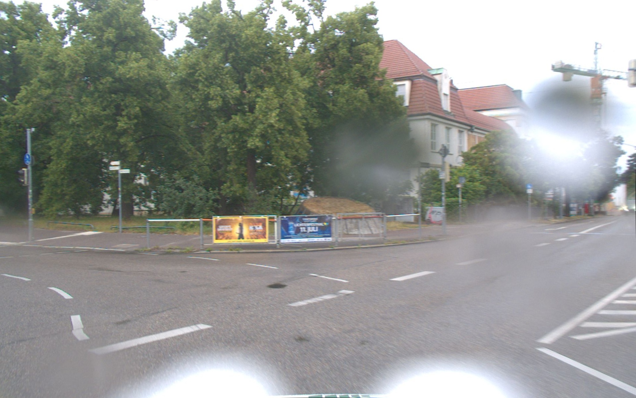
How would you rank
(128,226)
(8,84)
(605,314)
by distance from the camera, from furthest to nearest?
(8,84) → (128,226) → (605,314)

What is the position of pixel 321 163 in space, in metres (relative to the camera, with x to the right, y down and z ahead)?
(-0.10, -1.76, 30.68)

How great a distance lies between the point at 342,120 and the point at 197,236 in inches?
511

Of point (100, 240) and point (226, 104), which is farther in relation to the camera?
point (226, 104)

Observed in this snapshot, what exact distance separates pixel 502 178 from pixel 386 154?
21536mm

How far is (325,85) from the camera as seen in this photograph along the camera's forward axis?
31.1 m

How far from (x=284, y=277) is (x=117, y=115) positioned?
1870 cm

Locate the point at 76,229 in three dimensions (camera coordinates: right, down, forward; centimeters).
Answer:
(-1105, 142, 2394)

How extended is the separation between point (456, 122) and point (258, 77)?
3406 centimetres

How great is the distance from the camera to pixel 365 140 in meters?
32.9

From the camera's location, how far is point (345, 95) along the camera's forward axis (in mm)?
29275

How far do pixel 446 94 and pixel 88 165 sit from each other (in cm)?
3529

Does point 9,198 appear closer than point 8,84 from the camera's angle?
Yes

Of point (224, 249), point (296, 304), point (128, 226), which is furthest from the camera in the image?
point (128, 226)

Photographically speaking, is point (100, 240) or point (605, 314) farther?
point (100, 240)

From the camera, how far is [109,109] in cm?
2542

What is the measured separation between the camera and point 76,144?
26162 mm

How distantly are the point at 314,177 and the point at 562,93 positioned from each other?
133 ft

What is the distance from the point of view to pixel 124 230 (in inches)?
917

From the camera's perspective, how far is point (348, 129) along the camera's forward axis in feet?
97.4

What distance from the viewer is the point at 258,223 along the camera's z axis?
18200 mm

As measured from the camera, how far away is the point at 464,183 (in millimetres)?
35916

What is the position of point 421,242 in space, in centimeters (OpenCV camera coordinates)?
(359, 163, 1945)
